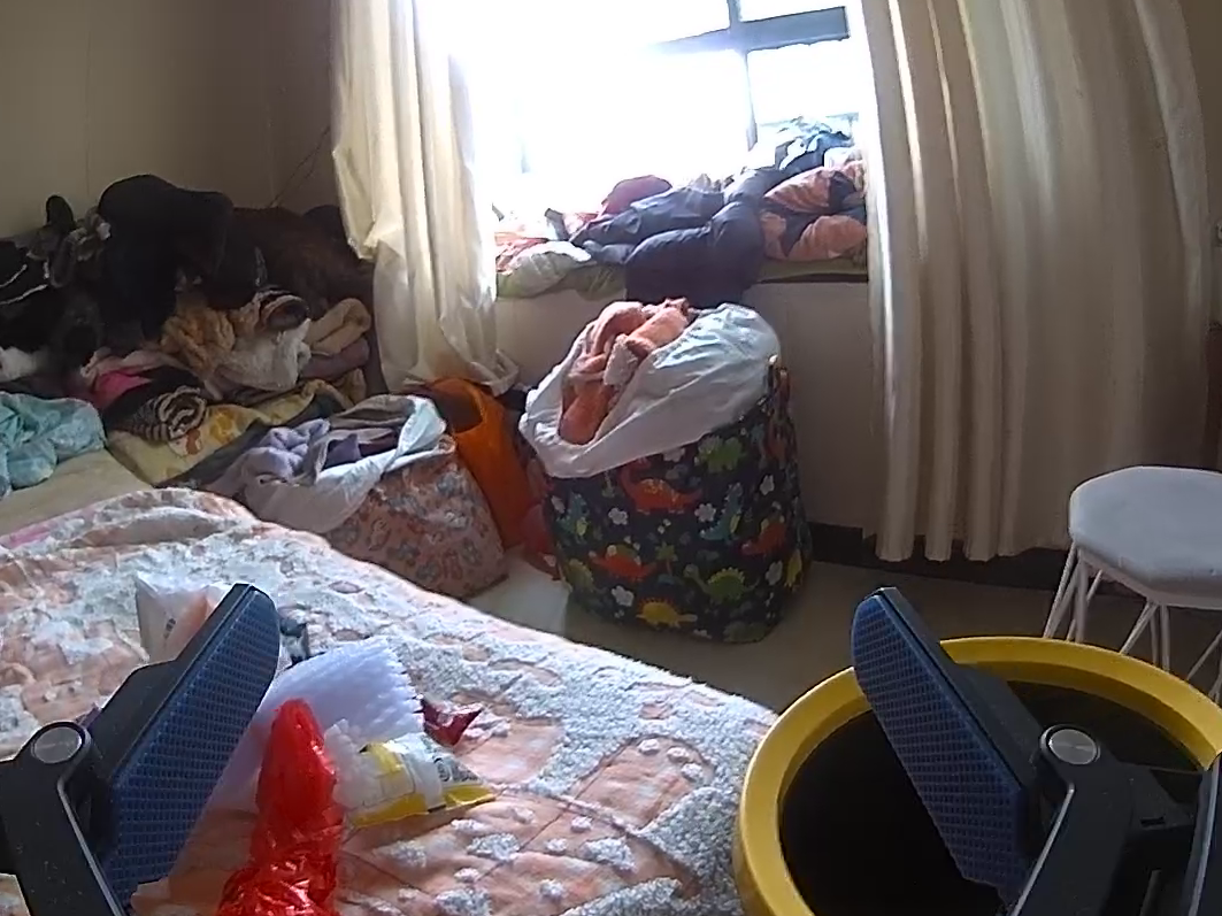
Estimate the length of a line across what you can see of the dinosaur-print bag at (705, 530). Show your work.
Physical size ≈ 51.3 cm
Edges: (575, 598), (799, 483)
Apparent size = √((799 - 575)² + (598 - 483)²) = 252 px
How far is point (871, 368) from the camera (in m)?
1.344
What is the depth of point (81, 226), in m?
1.571
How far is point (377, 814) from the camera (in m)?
0.284
